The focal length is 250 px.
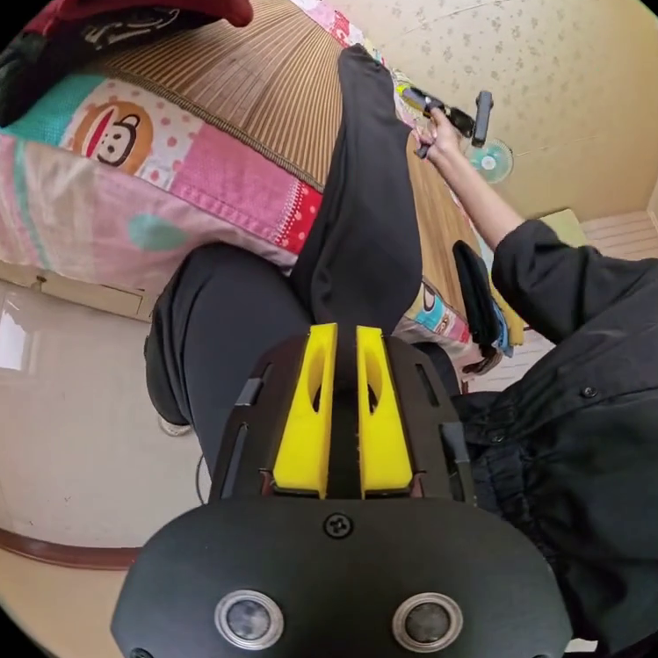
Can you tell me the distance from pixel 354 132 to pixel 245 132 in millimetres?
233

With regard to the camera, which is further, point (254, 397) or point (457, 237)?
point (457, 237)

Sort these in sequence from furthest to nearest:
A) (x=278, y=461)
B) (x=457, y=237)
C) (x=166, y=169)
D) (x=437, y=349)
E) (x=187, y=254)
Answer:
(x=457, y=237) → (x=437, y=349) → (x=187, y=254) → (x=166, y=169) → (x=278, y=461)

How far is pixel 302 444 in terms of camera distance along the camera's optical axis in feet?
0.229

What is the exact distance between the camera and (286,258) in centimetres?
27.6

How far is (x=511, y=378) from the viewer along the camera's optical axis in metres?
2.286

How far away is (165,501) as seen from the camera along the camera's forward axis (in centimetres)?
50.7

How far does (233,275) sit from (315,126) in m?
0.256

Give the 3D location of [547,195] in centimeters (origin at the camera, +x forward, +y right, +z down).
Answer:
(166.9, 217.2, -137.4)

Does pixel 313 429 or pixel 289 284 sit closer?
pixel 313 429

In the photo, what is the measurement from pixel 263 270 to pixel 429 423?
234mm

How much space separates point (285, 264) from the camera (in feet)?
0.935

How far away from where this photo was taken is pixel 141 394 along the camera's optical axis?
55.6cm

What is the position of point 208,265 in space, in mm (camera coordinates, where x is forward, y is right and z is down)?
(232, -122, -64)

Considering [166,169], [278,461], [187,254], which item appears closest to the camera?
[278,461]

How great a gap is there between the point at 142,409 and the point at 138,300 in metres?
0.320

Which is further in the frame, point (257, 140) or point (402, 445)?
point (257, 140)

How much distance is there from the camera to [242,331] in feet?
0.706

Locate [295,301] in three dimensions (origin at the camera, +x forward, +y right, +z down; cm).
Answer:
(27.0, -3.7, -3.0)

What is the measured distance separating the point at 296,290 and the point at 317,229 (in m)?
0.074

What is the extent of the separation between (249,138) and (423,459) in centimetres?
28.7

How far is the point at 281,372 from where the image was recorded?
0.312 feet

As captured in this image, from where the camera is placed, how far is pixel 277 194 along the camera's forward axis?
22.8cm
